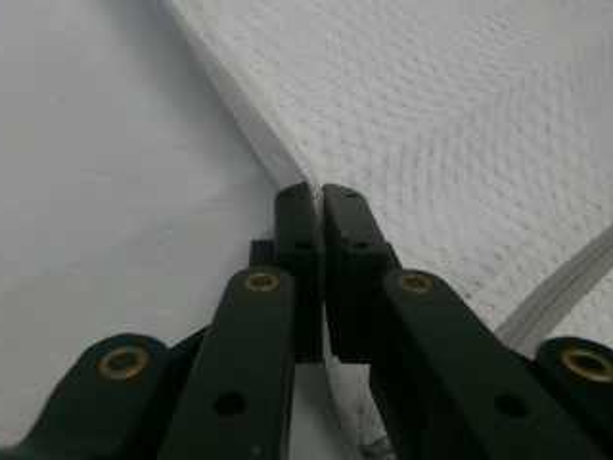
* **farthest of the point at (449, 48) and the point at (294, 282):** The point at (449, 48)
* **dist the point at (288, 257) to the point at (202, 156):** 4.9 cm
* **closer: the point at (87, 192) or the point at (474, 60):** The point at (87, 192)
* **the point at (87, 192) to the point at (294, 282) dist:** 6.1 cm
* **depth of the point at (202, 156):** 11.3 cm
